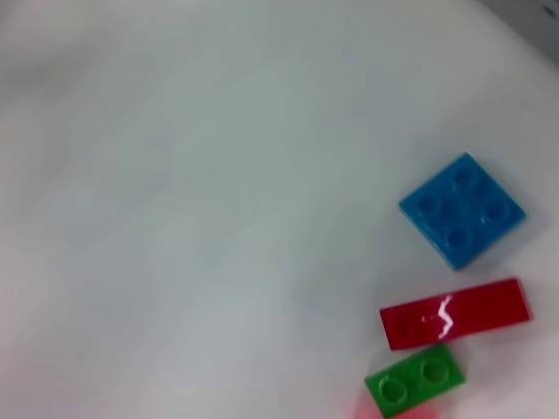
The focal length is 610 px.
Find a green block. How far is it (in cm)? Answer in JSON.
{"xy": [430, 373], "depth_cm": 21.7}
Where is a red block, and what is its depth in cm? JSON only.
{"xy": [448, 316], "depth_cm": 21.7}
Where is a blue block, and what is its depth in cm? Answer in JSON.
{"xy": [461, 210], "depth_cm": 22.5}
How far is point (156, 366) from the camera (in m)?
0.252
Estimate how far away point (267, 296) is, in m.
0.247
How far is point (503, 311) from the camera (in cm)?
21.3
